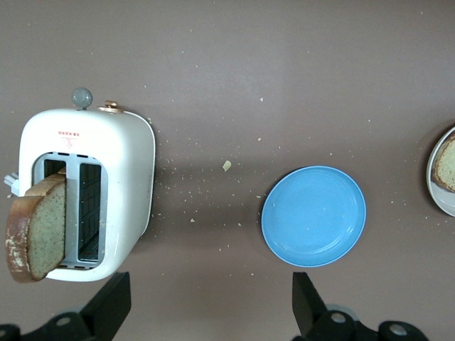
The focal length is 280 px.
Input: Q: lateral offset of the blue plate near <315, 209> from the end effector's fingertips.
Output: Something like 0.174 m right.
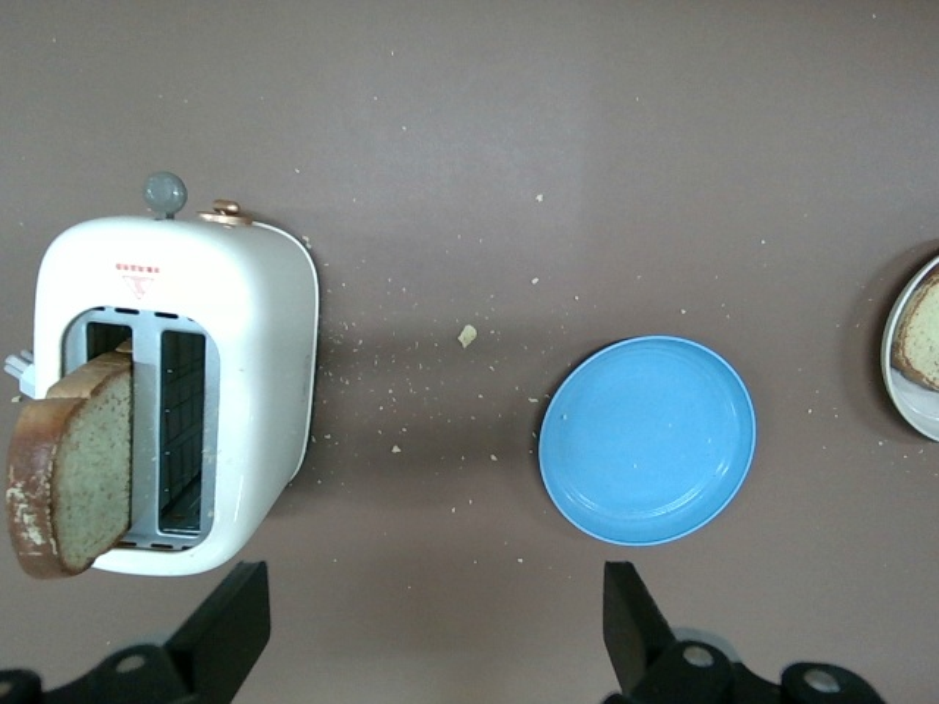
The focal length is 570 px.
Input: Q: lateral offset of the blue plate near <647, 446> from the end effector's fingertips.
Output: Something like 0.172 m right.
